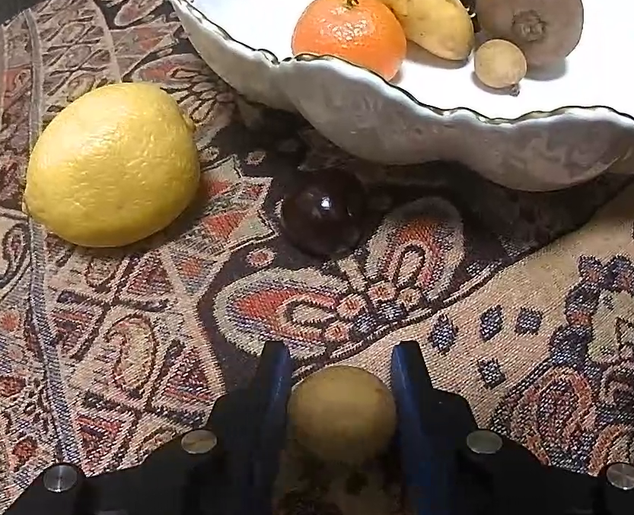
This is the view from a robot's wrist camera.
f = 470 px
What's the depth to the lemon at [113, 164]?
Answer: ~12.9 cm
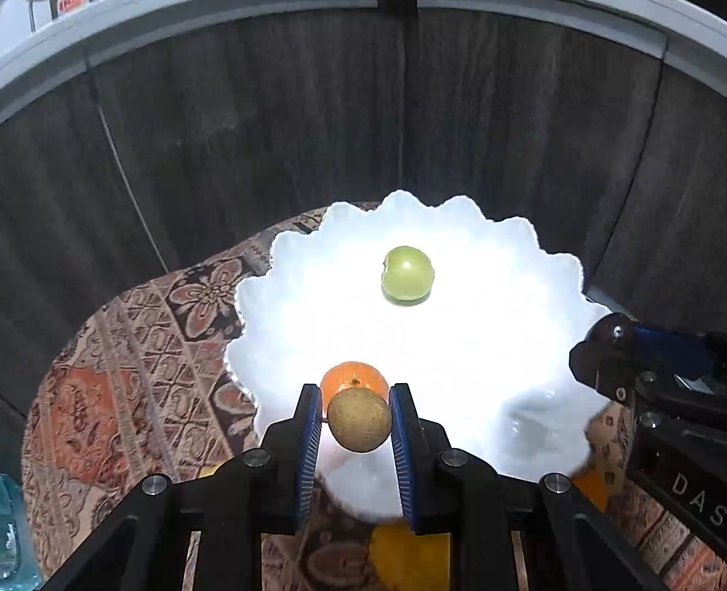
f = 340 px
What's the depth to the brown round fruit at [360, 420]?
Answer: ~10.8 cm
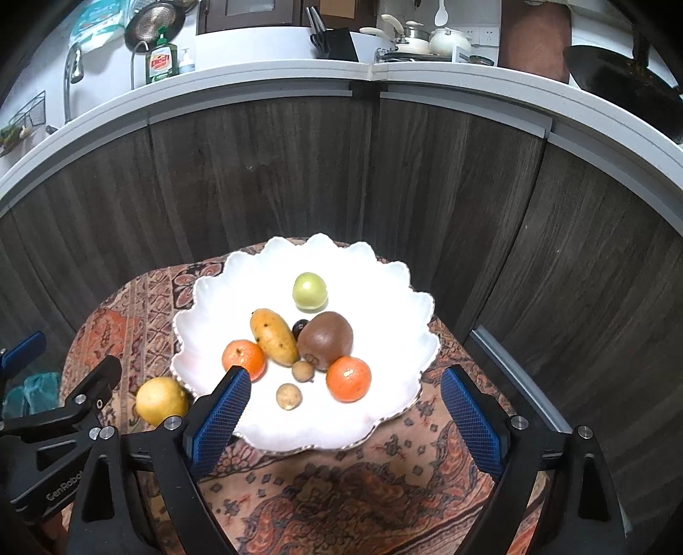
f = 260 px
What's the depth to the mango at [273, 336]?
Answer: ~26.5 cm
